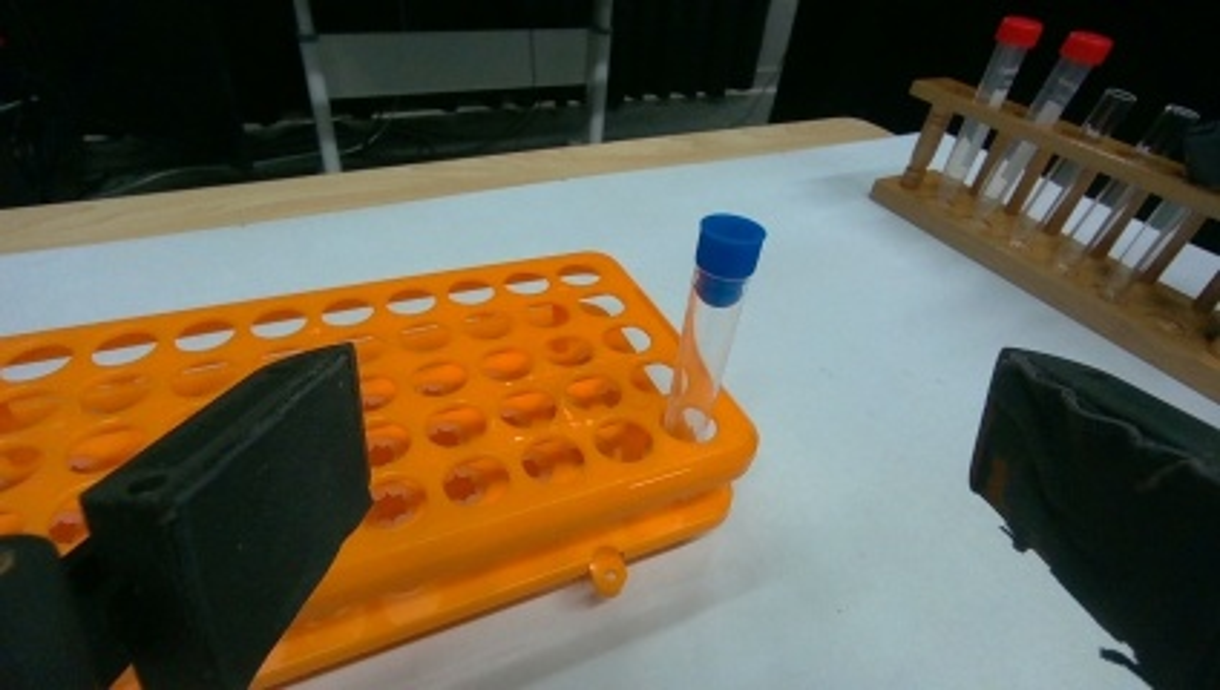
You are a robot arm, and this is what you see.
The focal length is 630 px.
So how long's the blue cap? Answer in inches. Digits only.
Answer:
0.9
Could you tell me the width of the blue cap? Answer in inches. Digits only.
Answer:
0.6
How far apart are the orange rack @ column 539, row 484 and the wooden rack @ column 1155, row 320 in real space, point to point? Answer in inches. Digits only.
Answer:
14.3
